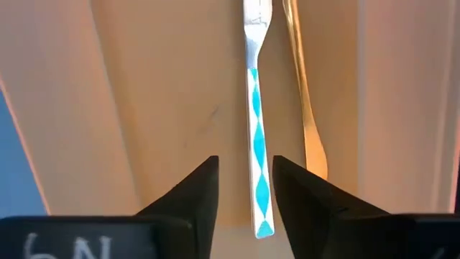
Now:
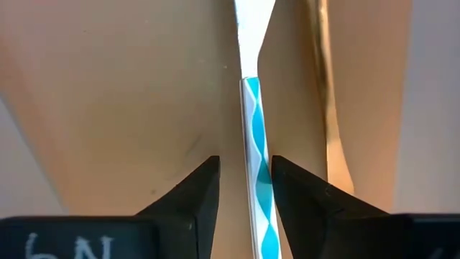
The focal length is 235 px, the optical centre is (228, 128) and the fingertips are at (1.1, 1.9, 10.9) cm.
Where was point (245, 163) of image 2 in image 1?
[246, 127]
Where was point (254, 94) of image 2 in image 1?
[254, 79]
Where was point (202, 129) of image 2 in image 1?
[219, 101]
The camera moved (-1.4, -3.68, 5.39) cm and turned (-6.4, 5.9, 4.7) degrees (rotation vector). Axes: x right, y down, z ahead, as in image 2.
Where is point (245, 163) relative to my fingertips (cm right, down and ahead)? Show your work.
Same point in image 1: (246, 127)
Lens distortion: small
Without the rotation = (246, 127) rotated by (6.4, -5.9, -4.7) degrees = (221, 100)
Parallax in y = 100 - 163 = -63 px
Pixels from centre = 100 - 128 = -28 px
Depth = (focal length * move down - pixels from centre * move ahead) / parallax = (235 * (-3.68) - (-28) * 5.39) / (-63) = (-864.8 - (-150.92)) / (-63) = -713.88 / (-63) = 11.3 cm
Right of the camera = (x - centre x) * depth / focal length = (245 - 228) * 11.3 / 235 = 0.8 cm
Down from the camera = (y - centre y) * depth / focal length = (163 - 128) * 11.3 / 235 = 1.7 cm
From the fingertips = (right, down, depth) - fingertips = (0.8, 1.7, 11.3) - (1.1, 1.9, 10.9) = (-0.3, -0.2, 0.4) cm
Would the fingertips close on that exact spot? yes
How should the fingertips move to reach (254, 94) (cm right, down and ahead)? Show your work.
Same point in image 1: (254, 79)
Lens distortion: small
Without the rotation = (254, 79) rotated by (6.4, -5.9, -4.7) degrees = (225, 50)
Parallax in y = 50 - 94 = -44 px
Pixels from centre = 50 - 128 = -78 px
Depth = (focal length * move down - pixels from centre * move ahead) / parallax = (235 * (-3.68) - (-78) * 5.39) / (-44) = (-864.8 - (-420.42)) / (-44) = -444.38 / (-44) = 10.1 cm
Right of the camera = (x - centre x) * depth / focal length = (254 - 228) * 10.1 / 235 = 1.1 cm
Down from the camera = (y - centre y) * depth / focal length = (94 - 128) * 10.1 / 235 = -1.5 cm
From the fingertips = (right, down, depth) - fingertips = (1.1, -1.5, 10.1) - (1.1, 1.9, 10.9) = (0.0, -3.4, -0.8) cm
Would the fingertips close on that exact spot? no
